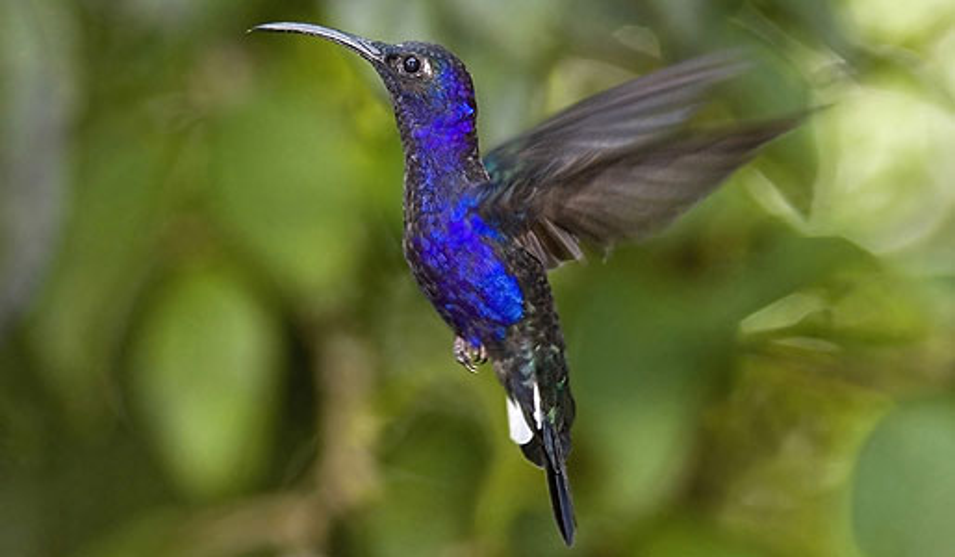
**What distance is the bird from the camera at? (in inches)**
About 19.9 inches.

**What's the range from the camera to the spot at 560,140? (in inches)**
About 20.7 inches.

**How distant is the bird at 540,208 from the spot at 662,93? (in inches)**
About 1.4 inches.

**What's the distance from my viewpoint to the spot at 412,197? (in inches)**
About 18.9 inches.

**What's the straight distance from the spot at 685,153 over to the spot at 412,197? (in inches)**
About 2.3 inches.

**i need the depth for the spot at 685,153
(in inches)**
About 19.6 inches.

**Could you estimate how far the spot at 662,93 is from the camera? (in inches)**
About 20.0 inches.

